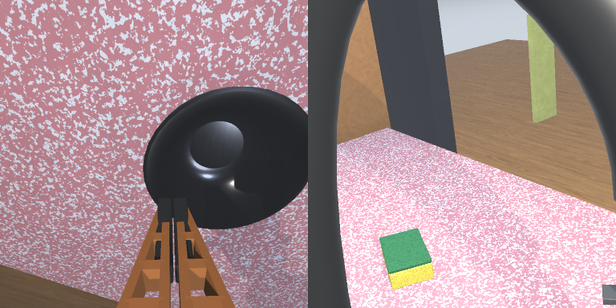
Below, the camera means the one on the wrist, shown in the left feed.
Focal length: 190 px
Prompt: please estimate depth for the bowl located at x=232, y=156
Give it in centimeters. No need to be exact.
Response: 21 cm.

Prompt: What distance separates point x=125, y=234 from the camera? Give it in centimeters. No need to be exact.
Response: 30 cm.

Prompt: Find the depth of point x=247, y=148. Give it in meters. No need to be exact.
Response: 0.20 m.

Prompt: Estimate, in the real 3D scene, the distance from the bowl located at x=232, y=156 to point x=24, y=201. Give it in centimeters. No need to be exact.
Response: 28 cm.

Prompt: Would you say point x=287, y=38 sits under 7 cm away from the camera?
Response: Nope.

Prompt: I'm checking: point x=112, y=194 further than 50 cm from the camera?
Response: Nope.

